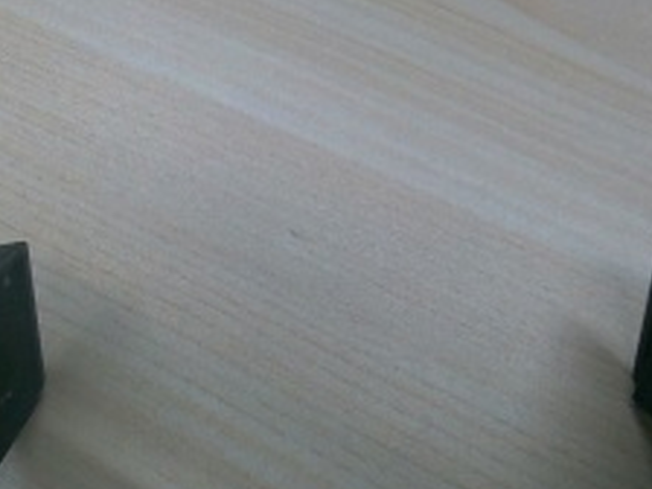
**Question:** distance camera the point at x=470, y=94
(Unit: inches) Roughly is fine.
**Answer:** Around 5 in.

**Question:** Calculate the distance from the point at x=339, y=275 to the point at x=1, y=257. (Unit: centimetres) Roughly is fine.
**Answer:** About 5 cm.

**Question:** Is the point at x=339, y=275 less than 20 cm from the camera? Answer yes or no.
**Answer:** yes

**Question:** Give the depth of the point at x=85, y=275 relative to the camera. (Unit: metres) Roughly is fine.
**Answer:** 0.10 m or so.

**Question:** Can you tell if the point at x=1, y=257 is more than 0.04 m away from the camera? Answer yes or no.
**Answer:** yes

